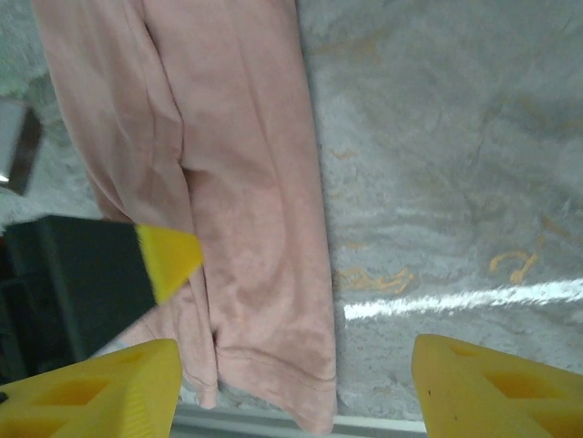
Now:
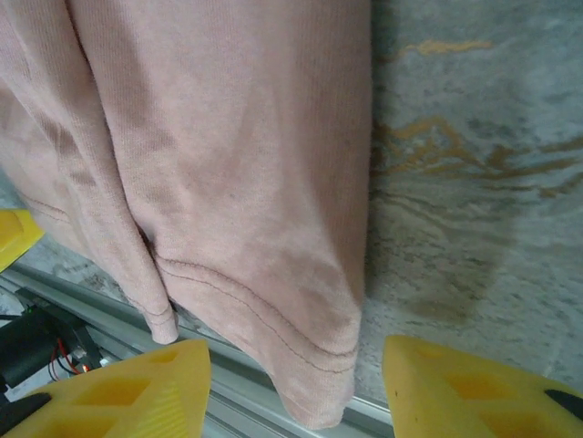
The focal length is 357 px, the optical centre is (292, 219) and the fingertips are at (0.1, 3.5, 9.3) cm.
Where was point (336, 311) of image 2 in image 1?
[324, 356]
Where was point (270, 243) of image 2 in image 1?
[288, 327]
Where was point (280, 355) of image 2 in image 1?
[295, 391]
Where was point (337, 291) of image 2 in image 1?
[324, 345]
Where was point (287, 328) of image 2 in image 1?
[299, 373]
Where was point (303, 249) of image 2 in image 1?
[306, 328]
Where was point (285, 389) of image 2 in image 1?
[300, 411]
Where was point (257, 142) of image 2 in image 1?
[283, 279]
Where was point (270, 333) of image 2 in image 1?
[289, 379]
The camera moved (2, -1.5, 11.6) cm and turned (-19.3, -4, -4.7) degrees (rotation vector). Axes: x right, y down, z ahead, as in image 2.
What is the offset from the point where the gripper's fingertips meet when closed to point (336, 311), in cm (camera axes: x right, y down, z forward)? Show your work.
Same point in image 1: (324, 356)
Lens distortion: small
Without the rotation = (324, 356) rotated by (19.3, 4, 4.7) degrees = (341, 233)
Parallax in y = 233 − 311 = -78 px
Pixels from centre = 233 − 219 = 14 px
Depth = (focal length × move down − pixels from centre × move ahead) / parallax = (357 × (-1.5) − 14 × 11.6) / (-78) = (-535.5 − 162.4) / (-78) = -697.9 / (-78) = 8.9 cm
Right of the camera = (x − centre x) × depth / focal length = (336 − 292) × 8.9 / 357 = 1.1 cm
Down from the camera = (y − centre y) × depth / focal length = (311 − 219) × 8.9 / 357 = 2.3 cm
From the fingertips = (right, down, depth) − fingertips = (1.1, 2.3, 8.9) − (0.1, 3.5, 9.3) = (1.0, -1.2, -0.4) cm
If I closed now, would that point be between the fingertips? maybe
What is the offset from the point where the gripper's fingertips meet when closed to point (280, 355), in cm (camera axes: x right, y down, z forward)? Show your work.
Same point in image 1: (295, 391)
Lens distortion: small
Without the rotation = (295, 391) rotated by (19.3, 4, 4.7) degrees = (311, 260)
Parallax in y = 260 − 355 = -95 px
Pixels from centre = 260 − 219 = 41 px
Depth = (focal length × move down − pixels from centre × move ahead) / parallax = (357 × (-1.5) − 41 × 11.6) / (-95) = (-535.5 − 475.6) / (-95) = -1011.1 / (-95) = 10.6 cm
Right of the camera = (x − centre x) × depth / focal length = (280 − 292) × 10.6 / 357 = -0.4 cm
Down from the camera = (y − centre y) × depth / focal length = (355 − 219) × 10.6 / 357 = 4.0 cm
From the fingertips = (right, down, depth) − fingertips = (-0.4, 4.0, 10.6) − (0.1, 3.5, 9.3) = (-0.5, 0.5, 1.3) cm
If I closed now, would that point be between the fingertips? maybe
